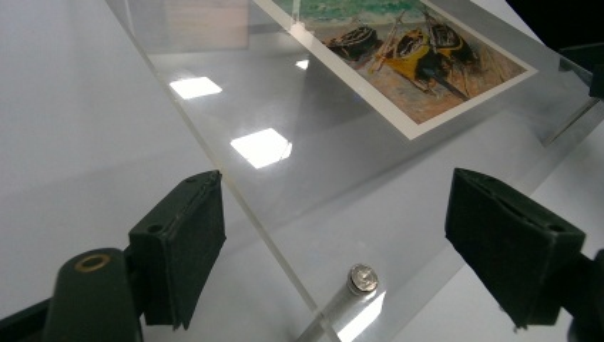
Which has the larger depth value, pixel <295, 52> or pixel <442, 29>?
pixel <442, 29>

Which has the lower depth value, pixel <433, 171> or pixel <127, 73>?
pixel <127, 73>

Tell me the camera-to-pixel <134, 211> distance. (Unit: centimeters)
12.6 cm

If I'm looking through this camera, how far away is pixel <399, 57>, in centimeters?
17.7 cm

